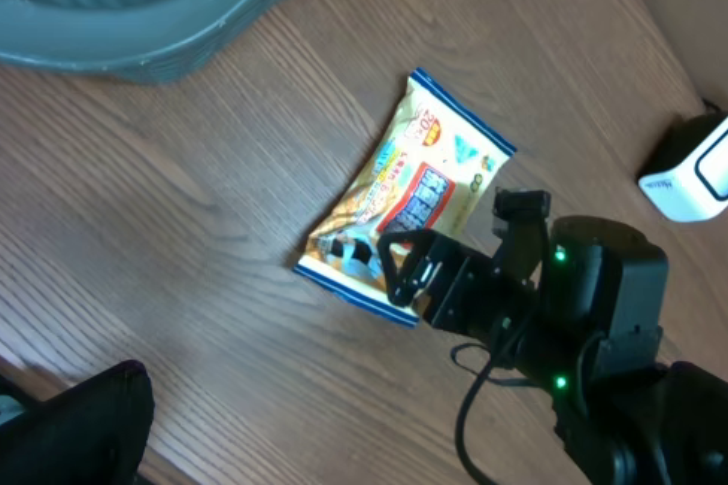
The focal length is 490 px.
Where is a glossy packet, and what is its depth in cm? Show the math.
Position in the image: (430, 170)
Endpoints: (350, 301), (462, 107)
Size in pixels = √((462 - 350)² + (301 - 107)²) = 224 px
True size ≈ 21.6 cm
Distance = focal length · true size / size in pixels = 490 · 21.6 / 224 = 47.2 cm
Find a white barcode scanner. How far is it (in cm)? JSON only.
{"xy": [712, 155], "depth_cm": 55.0}
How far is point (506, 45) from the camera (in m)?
0.527
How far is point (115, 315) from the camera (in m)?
0.398
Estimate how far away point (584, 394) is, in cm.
28.2
